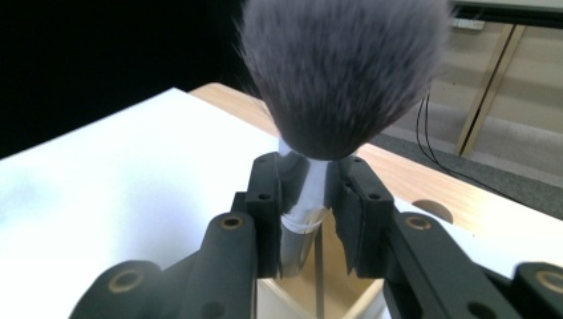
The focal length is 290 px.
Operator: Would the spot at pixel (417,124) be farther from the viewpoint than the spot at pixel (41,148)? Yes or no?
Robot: yes
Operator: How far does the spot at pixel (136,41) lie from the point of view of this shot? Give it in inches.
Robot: around 37.1 inches
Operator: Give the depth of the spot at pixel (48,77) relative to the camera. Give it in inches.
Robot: around 32.7 inches
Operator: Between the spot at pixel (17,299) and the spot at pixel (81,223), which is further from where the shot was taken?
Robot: the spot at pixel (81,223)
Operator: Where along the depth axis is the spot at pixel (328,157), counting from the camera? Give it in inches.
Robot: around 3.2 inches
